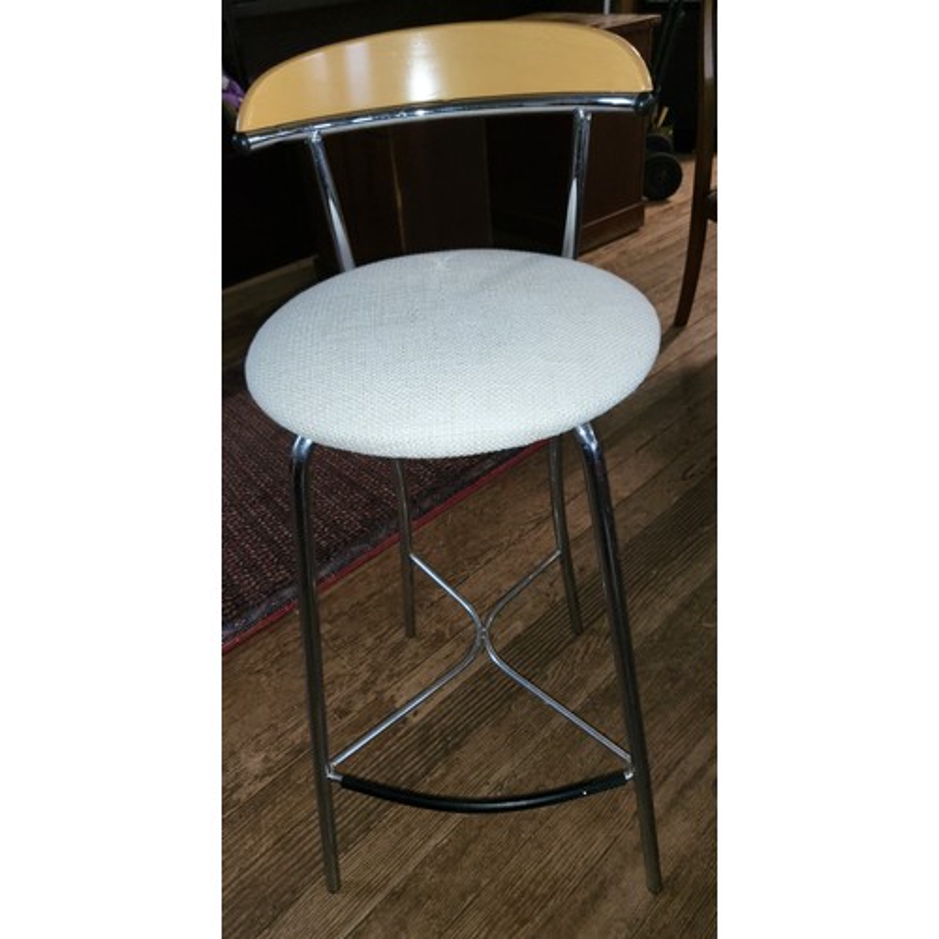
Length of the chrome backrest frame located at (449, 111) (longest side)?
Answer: Tip to tip, the chrome backrest frame located at (449, 111) measures about 41.6 cm.
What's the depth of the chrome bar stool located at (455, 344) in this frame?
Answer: The chrome bar stool located at (455, 344) is at a depth of 119.4 cm.
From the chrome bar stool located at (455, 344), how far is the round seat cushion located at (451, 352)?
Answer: The distance separating the chrome bar stool located at (455, 344) and the round seat cushion located at (451, 352) is roughly 1.4 cm.
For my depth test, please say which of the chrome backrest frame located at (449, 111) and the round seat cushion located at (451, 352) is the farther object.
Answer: Looking at the chrome backrest frame located at (449, 111) and the round seat cushion located at (451, 352), the one further back is the chrome backrest frame.
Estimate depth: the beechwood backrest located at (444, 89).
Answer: Relative to the camera, the beechwood backrest located at (444, 89) sits at a depth of 141.4 cm.
